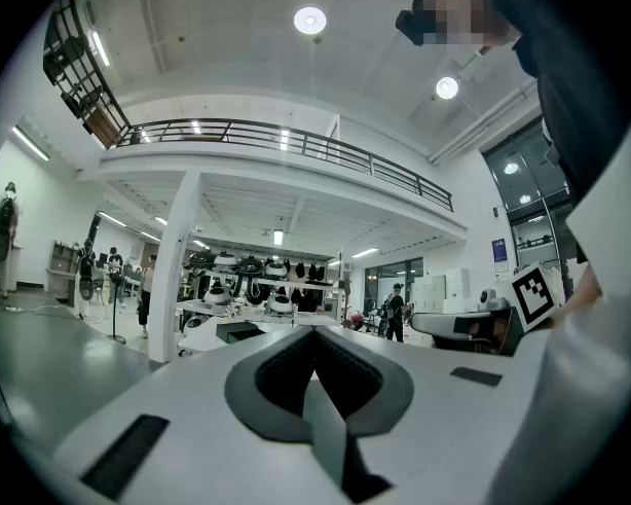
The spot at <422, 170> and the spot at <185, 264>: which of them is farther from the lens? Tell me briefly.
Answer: It's the spot at <422, 170>.
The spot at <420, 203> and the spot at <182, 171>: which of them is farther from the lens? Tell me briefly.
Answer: It's the spot at <420, 203>.
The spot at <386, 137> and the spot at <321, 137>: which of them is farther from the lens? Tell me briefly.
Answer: It's the spot at <386, 137>.
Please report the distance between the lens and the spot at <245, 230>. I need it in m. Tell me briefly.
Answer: Roughly 4.14 meters from the viewpoint.
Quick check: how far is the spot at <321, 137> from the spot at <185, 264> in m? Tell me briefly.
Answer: Estimated: 2.84 meters.
